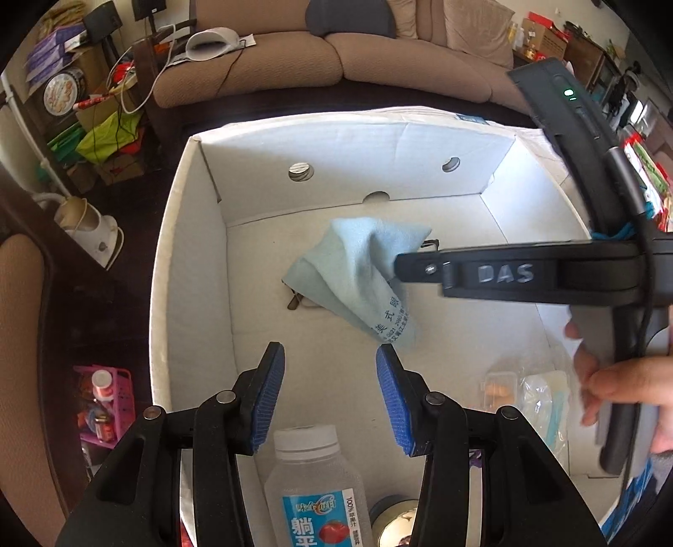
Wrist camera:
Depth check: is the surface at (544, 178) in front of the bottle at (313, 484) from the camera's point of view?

No.

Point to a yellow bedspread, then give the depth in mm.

Not visible.

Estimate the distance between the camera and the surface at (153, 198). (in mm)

785 mm.

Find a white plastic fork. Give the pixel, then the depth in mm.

White plastic fork not visible.

